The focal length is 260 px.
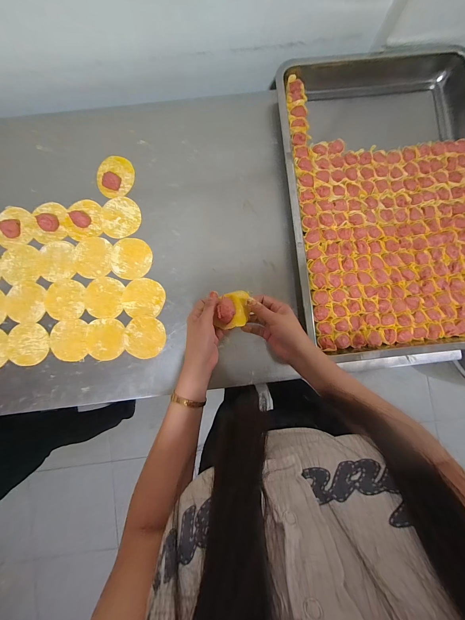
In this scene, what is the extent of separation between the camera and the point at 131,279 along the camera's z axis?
1.738ft

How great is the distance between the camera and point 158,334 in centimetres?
52.5

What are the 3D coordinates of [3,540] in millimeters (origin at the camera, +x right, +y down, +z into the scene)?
(-1078, 1083, 1245)

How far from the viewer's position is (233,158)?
550 millimetres

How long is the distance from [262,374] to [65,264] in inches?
17.73

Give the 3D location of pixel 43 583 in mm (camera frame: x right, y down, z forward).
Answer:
(-904, 1304, 1264)

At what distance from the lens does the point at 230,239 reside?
535 millimetres

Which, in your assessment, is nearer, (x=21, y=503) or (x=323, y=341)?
(x=323, y=341)

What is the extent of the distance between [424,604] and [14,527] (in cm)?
184.6

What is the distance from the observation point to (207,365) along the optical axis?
0.398 metres

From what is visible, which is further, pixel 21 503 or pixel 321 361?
pixel 21 503

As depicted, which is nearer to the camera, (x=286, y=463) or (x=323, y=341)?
(x=286, y=463)

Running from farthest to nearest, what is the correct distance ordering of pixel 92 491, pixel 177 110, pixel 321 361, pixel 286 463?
1. pixel 92 491
2. pixel 177 110
3. pixel 321 361
4. pixel 286 463

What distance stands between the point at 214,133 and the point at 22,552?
1.952 meters

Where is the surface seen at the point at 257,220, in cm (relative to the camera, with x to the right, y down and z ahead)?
(5.1, -18.2, 53.8)

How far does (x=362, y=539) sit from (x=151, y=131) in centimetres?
69.3

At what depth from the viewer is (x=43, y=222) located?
1.698 feet

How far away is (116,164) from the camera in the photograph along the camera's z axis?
0.548 metres

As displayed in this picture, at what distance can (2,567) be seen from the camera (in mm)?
1222

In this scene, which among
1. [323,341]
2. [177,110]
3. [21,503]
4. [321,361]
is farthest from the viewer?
[21,503]

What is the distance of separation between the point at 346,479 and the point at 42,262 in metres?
0.617

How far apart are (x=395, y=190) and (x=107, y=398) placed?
0.695 m

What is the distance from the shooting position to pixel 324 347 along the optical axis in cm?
49.3
